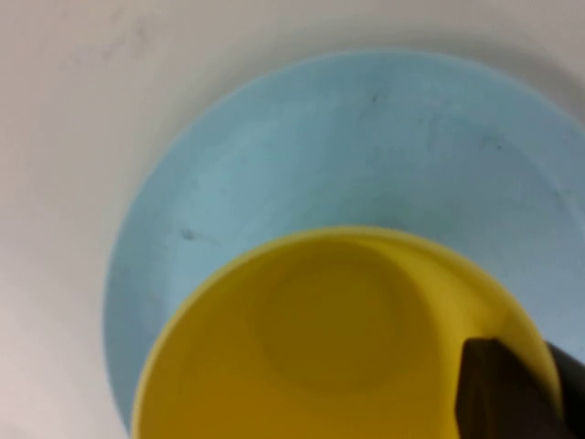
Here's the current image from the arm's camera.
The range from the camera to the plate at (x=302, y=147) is 21.1 cm.
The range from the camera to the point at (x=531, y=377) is 9.8 cm.
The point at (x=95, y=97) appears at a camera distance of 22.4 cm.
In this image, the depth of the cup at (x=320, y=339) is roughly 21.3 cm.
